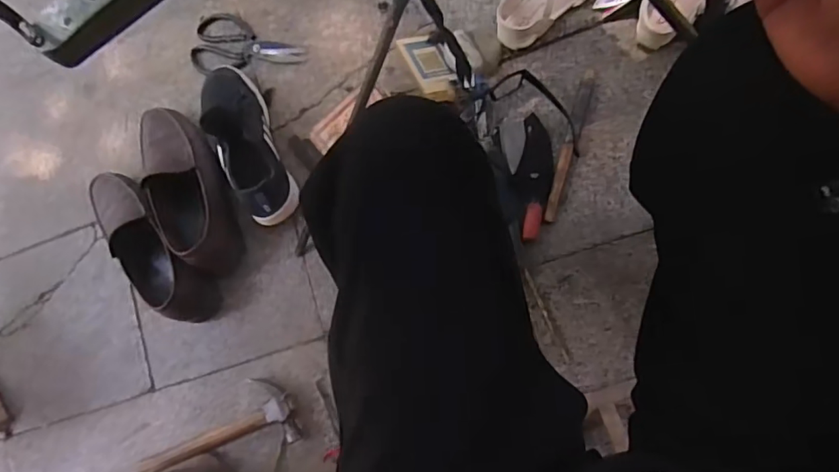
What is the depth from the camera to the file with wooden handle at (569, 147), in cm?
69.6
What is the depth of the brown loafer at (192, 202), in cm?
76.8
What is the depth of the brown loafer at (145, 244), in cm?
77.7
